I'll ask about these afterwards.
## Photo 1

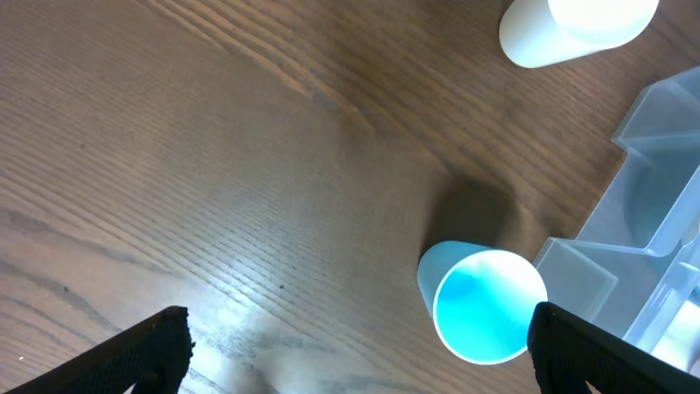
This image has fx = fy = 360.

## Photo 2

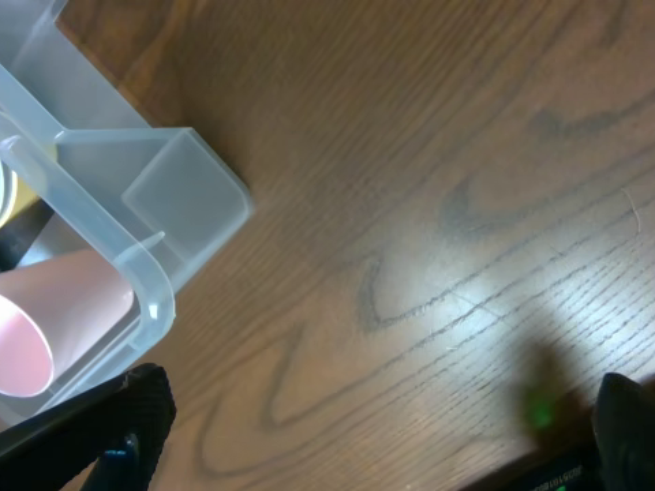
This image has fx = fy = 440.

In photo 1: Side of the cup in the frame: right.
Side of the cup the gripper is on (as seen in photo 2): right
